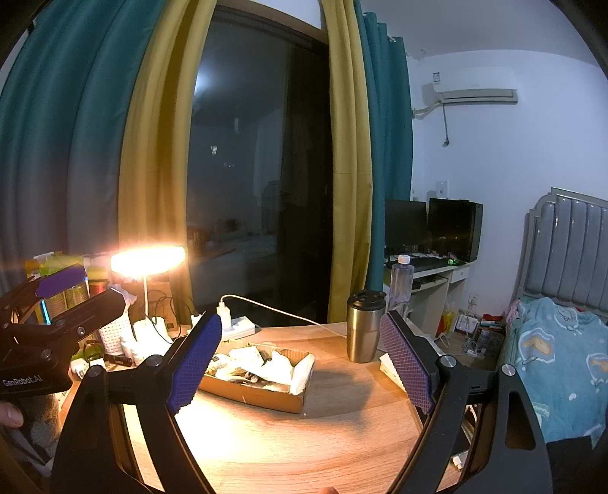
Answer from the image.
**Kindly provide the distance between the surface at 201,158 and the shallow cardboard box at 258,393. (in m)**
around 0.925 meters

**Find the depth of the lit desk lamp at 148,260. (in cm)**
around 37.9 centimeters

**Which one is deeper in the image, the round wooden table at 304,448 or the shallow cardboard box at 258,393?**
the shallow cardboard box

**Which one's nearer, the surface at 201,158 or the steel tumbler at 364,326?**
the steel tumbler at 364,326

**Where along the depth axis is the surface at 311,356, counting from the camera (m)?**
around 0.418 meters

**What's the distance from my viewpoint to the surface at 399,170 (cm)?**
around 149.5 centimeters

